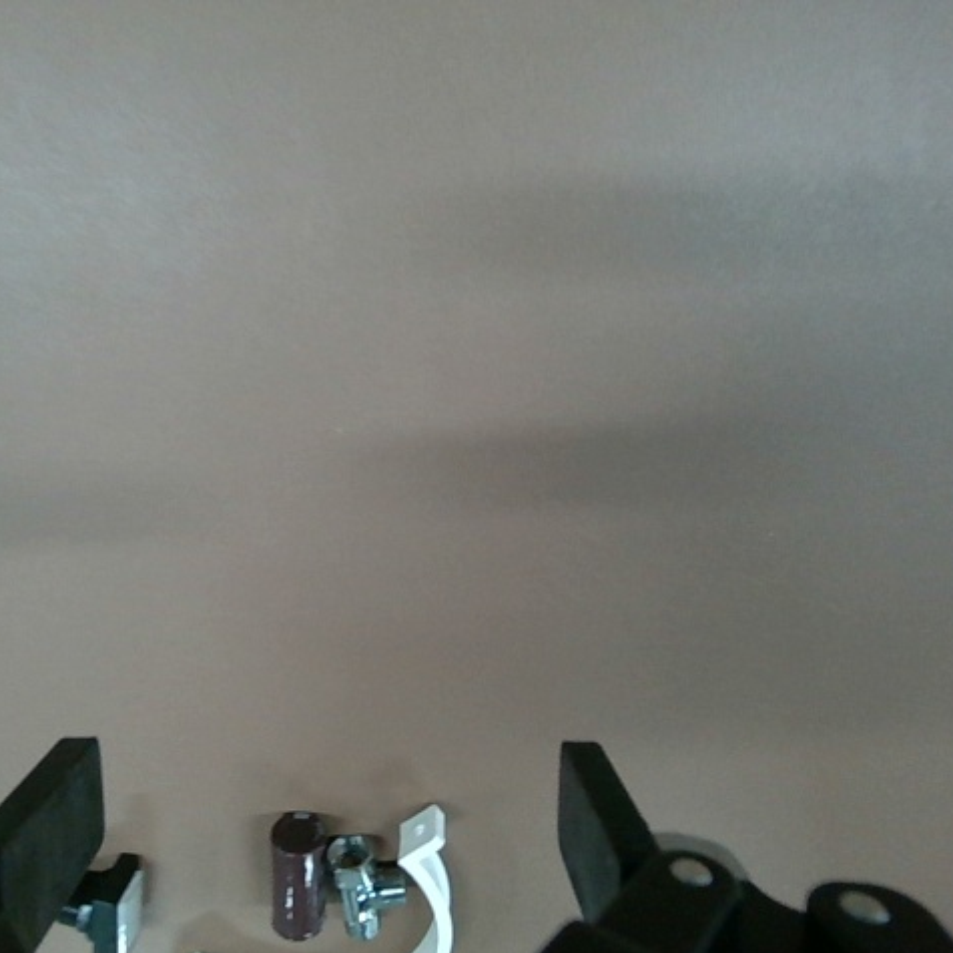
hand move to the brown cylinder at <297, 897> ... Left: 3 cm, down: 17 cm, forward: 22 cm
